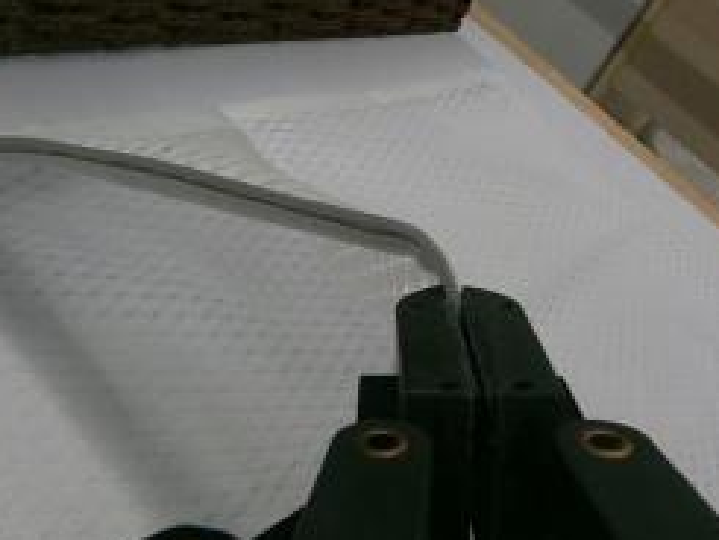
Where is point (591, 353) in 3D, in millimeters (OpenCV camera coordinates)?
(91, 33, 244)

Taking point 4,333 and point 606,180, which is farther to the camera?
point 606,180

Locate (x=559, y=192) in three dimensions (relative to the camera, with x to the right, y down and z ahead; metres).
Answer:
(0.102, -0.040, 0.323)

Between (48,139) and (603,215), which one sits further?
(603,215)

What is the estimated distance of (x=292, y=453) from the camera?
0.17 metres

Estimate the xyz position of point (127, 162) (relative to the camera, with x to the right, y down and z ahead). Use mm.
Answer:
(-77, -36, 220)

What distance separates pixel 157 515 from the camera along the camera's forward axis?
0.479 ft

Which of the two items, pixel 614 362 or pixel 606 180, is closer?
pixel 614 362

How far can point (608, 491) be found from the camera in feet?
0.20

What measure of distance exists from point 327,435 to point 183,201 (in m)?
0.09

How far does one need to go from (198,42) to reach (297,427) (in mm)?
186

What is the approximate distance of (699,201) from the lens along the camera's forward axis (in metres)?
0.40

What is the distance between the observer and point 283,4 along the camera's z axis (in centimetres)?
30.1

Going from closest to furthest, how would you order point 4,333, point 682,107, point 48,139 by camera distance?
1. point 4,333
2. point 48,139
3. point 682,107

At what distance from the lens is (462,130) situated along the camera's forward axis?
0.33m

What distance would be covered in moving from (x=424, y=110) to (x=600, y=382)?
0.541 ft

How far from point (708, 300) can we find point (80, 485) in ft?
0.95

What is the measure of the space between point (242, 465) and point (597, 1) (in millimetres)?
1396

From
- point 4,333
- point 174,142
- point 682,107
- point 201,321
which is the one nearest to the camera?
point 4,333

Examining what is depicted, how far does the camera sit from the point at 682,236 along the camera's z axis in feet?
1.13

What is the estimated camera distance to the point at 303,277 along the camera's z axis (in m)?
0.21

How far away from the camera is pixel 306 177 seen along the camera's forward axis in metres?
0.25
